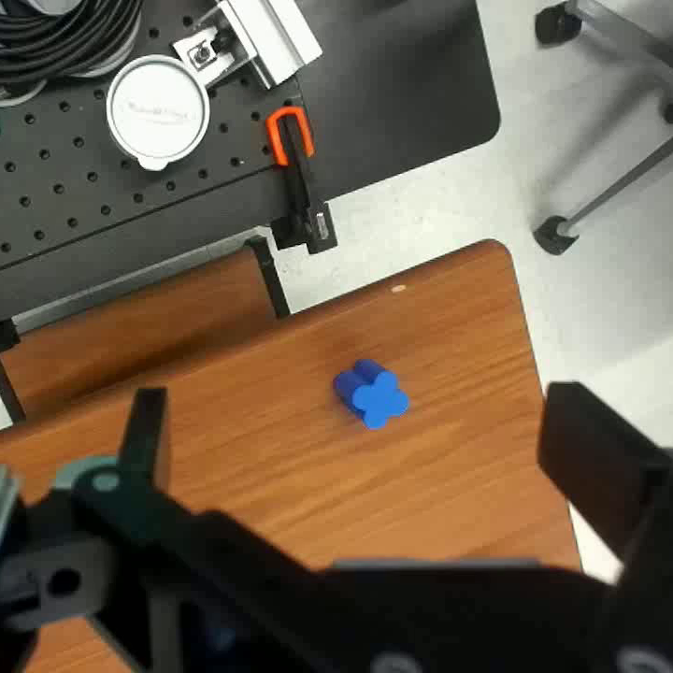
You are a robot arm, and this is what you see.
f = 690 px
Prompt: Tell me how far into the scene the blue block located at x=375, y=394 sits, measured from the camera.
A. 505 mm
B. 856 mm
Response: A. 505 mm

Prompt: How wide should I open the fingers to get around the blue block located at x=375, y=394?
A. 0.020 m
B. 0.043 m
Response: B. 0.043 m

